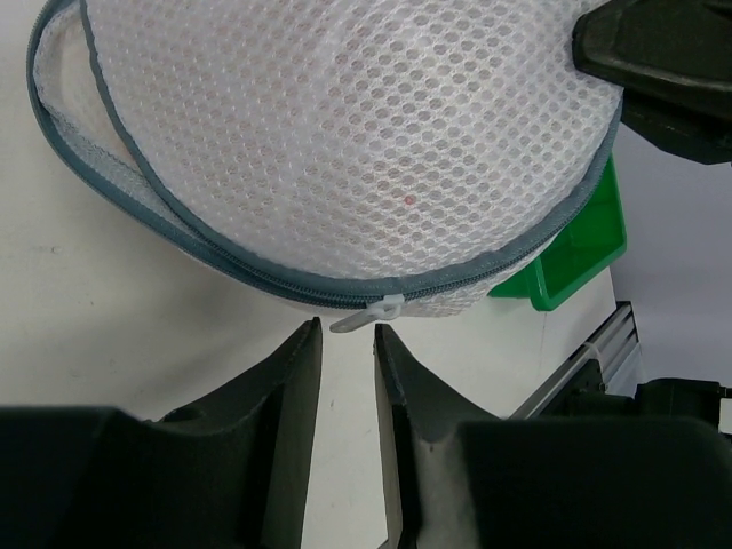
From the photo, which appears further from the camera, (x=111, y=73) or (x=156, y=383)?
(x=156, y=383)

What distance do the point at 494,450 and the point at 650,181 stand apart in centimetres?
74.6

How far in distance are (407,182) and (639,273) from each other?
0.709m

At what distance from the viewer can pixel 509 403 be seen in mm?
440

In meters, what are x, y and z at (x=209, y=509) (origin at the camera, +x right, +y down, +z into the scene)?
(-0.020, 0.030, 0.057)

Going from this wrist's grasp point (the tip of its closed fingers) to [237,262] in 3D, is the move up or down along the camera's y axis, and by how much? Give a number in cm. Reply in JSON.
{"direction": "up", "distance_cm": 2.2}

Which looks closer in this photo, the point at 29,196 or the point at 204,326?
the point at 29,196

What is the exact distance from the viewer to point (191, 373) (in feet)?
0.751

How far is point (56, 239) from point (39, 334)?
4.1cm

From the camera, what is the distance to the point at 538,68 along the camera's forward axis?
0.116 meters

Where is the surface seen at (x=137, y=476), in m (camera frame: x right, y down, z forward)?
(-0.021, 0.018, 0.041)

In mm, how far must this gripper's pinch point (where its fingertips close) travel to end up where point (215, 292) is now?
119

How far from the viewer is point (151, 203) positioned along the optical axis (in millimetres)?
129

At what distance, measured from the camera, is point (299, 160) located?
4.42 inches

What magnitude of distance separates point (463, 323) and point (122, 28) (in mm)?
335

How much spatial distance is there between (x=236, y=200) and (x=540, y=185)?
0.082 metres

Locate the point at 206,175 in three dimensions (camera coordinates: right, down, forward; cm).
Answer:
(-4.2, -2.7, 11.8)

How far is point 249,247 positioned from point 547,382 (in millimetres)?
463

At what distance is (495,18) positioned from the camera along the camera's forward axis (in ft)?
0.364

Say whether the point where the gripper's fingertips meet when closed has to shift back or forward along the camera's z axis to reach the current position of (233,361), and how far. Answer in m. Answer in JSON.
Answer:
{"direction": "forward", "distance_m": 0.096}

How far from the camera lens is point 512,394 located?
1.465ft

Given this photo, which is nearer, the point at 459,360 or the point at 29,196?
the point at 29,196

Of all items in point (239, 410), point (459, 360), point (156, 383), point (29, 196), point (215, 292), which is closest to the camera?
point (239, 410)

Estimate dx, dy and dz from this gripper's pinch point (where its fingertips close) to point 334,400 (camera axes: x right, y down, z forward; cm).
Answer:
(-1.3, 6.2, 14.2)

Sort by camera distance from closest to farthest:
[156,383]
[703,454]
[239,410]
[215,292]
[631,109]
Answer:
[703,454]
[239,410]
[631,109]
[156,383]
[215,292]

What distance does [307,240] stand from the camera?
0.387 ft

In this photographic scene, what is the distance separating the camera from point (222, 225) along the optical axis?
0.121m
